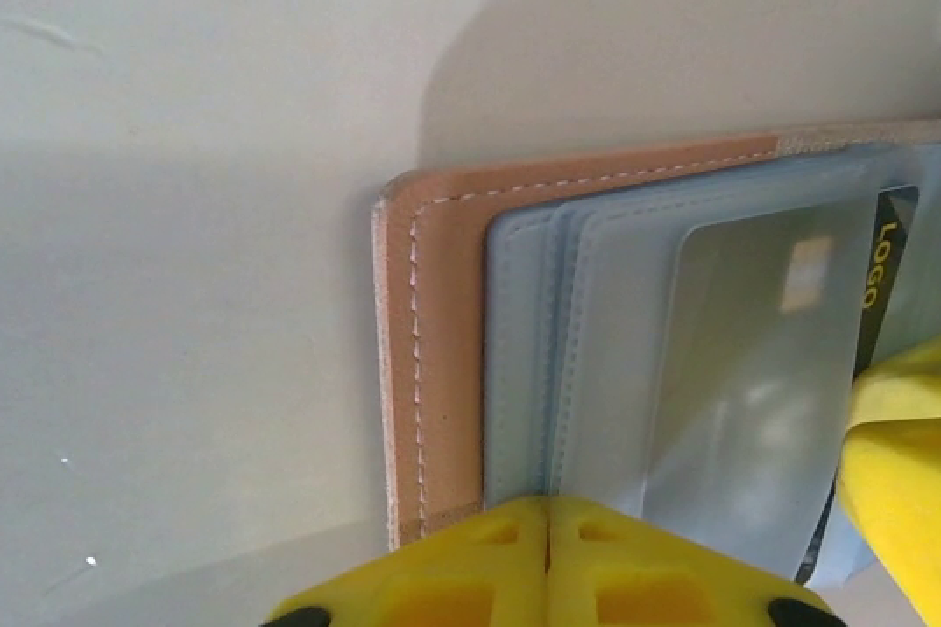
1. How far sideways must you move the gripper to be aligned with the wallet at pixel 673,312 in millimetres?
Right: 17 millimetres.
2. How far does the hand need to go straight ahead to be even with the wallet at pixel 673,312 in millimetres?
About 12 millimetres.
3. Gripper vs the wallet at pixel 673,312 in the camera picture: move up or move down to point straight at it?
Up.
